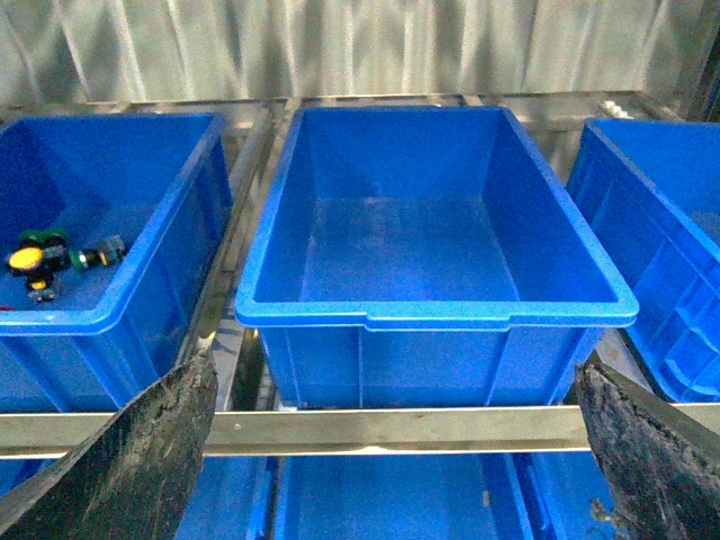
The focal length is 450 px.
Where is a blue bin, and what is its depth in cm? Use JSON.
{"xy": [425, 269], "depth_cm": 67.0}
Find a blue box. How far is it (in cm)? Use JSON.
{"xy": [644, 186], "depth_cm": 54.8}
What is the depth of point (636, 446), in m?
0.081
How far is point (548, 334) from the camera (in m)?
0.397
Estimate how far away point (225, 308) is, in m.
0.579
